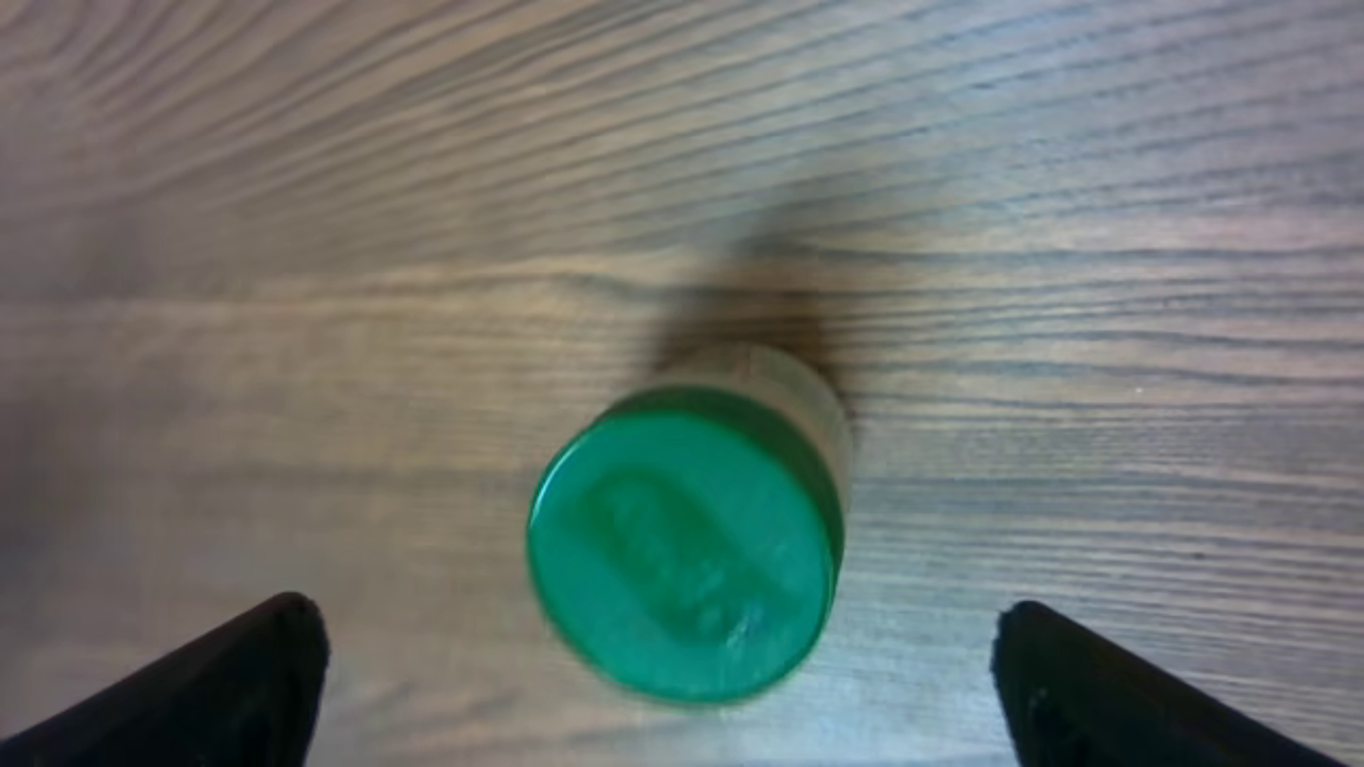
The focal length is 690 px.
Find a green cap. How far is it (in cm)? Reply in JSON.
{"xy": [685, 533], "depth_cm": 13.6}
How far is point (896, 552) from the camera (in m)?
0.214
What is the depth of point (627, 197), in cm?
21.4
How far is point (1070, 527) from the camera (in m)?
0.198
